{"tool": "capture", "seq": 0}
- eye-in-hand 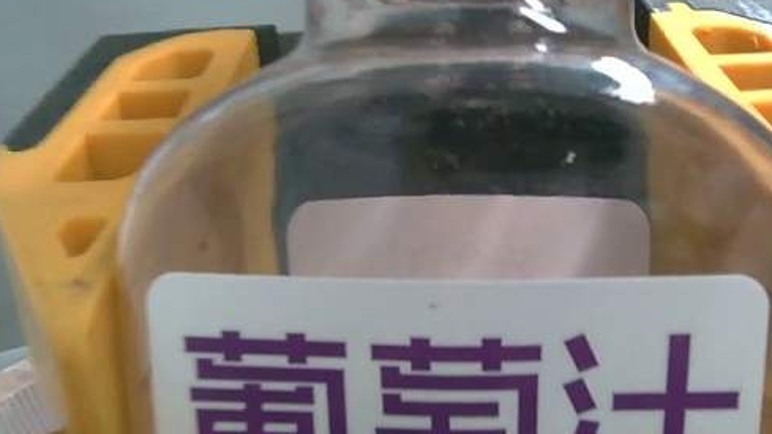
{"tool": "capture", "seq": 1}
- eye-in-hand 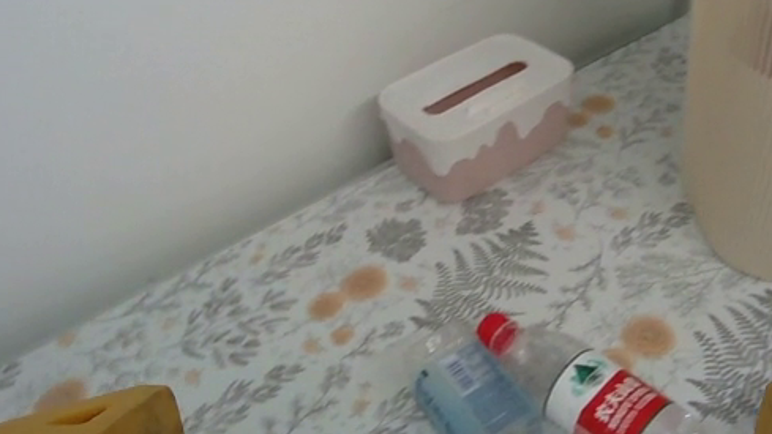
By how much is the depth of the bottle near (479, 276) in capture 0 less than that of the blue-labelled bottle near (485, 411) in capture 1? 35.7 centimetres
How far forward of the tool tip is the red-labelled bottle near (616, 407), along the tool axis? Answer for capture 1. approximately 22.1 centimetres
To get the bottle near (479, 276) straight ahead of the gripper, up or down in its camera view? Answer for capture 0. up
